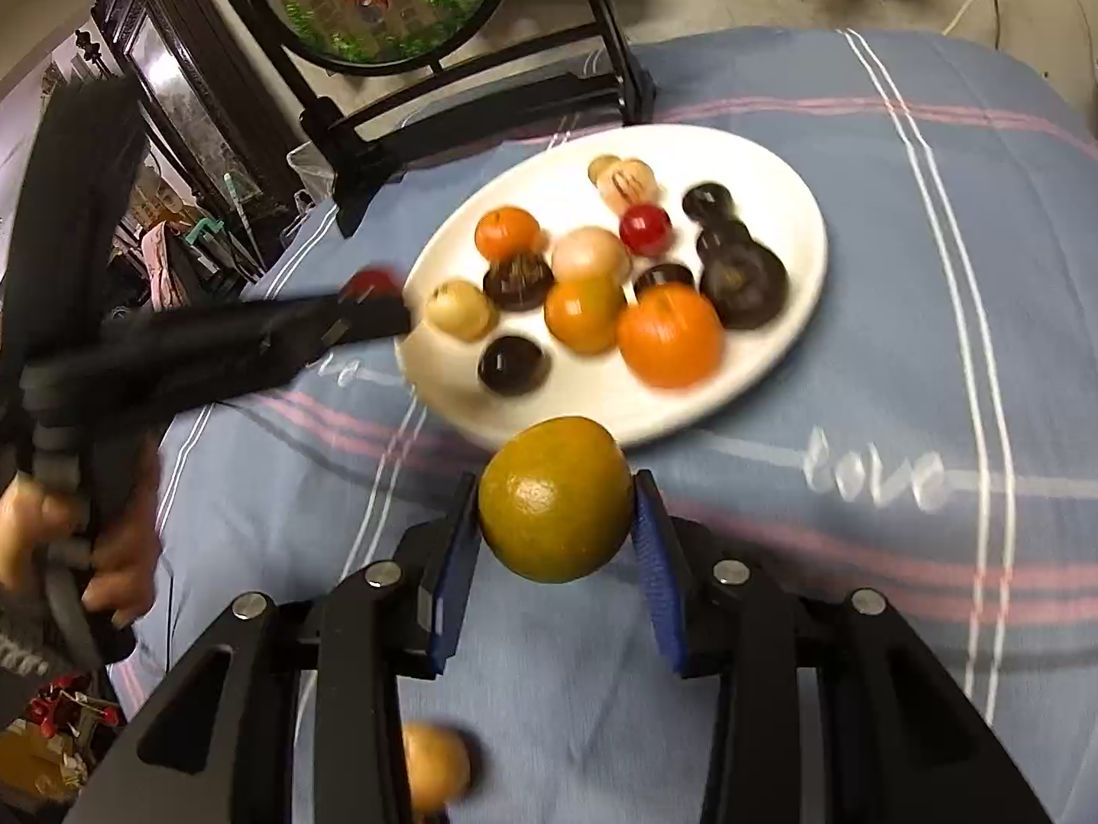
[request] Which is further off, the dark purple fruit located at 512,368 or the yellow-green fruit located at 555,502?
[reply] dark purple fruit
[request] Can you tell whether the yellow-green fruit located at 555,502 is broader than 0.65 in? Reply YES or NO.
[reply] YES
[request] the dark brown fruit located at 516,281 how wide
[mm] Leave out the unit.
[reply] 40
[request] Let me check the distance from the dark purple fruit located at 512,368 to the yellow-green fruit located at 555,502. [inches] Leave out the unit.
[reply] 5.3
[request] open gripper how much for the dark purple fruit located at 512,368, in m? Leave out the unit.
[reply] 0.034
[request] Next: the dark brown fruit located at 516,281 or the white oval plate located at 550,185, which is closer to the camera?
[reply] dark brown fruit
